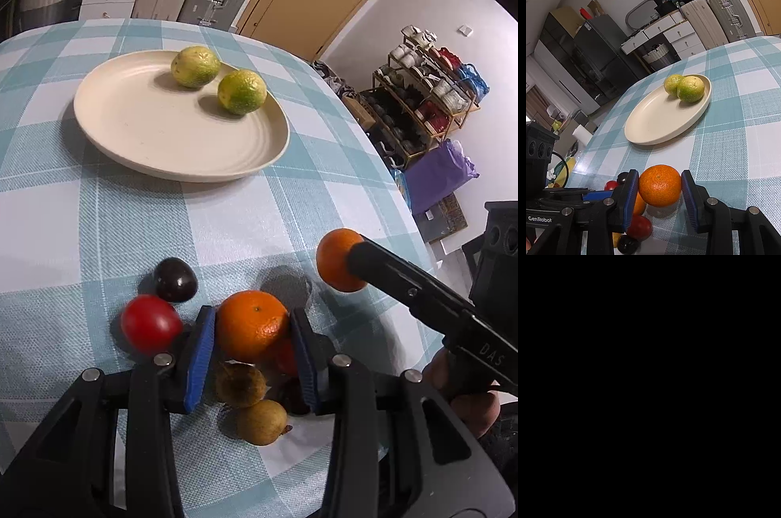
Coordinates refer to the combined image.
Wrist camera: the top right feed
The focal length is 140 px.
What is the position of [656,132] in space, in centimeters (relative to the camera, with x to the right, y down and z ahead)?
(0.6, 1.0, 27.4)

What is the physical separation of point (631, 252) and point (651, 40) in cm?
250.5

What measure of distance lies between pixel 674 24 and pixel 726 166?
6.905 feet

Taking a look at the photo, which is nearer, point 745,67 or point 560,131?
point 745,67

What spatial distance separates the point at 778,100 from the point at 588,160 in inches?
19.06

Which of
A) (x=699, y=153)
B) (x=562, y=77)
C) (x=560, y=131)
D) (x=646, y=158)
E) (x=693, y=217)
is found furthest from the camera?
(x=562, y=77)

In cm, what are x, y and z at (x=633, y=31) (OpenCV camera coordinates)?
(-39.5, -184.3, 226.7)

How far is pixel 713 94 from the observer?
0.851ft

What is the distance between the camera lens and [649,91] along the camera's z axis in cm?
48.9

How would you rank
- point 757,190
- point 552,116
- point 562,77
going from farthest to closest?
point 552,116, point 562,77, point 757,190

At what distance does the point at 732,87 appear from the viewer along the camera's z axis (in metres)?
0.242

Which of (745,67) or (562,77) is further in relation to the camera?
(562,77)

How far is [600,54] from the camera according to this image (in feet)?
7.197

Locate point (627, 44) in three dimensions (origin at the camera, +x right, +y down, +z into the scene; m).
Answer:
(-0.436, -1.372, 2.029)

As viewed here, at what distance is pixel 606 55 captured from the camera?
219.1 centimetres

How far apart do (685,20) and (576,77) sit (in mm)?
2633

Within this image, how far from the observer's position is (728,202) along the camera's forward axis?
4.54 inches

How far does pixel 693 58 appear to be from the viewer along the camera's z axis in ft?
1.645

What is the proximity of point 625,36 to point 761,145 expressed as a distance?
2.878 m

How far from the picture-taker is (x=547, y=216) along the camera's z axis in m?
0.077

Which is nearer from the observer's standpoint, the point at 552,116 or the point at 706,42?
the point at 706,42

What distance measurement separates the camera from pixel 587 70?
273.9 centimetres

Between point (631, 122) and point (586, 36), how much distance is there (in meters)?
2.535
